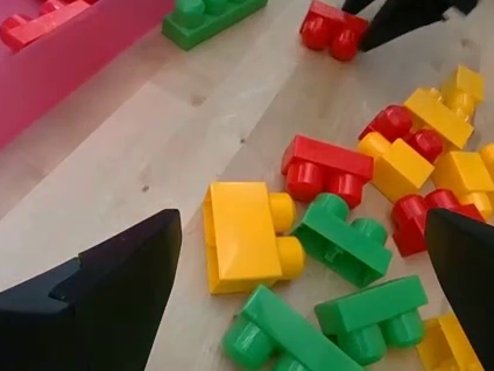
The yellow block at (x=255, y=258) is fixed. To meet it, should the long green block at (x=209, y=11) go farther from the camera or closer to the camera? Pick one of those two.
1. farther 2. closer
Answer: 2.
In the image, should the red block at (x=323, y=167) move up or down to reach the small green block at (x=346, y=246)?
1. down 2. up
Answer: 1.
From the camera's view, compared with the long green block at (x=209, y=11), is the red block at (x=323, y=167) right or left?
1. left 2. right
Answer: 2.
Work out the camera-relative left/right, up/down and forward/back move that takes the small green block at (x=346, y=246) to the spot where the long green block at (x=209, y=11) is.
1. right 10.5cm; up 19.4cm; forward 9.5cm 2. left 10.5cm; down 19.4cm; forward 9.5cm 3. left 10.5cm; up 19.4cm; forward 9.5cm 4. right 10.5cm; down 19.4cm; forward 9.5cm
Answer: 3.
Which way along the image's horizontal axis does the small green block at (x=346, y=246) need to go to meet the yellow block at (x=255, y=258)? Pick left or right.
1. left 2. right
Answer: 1.
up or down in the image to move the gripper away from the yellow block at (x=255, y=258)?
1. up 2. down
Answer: 1.
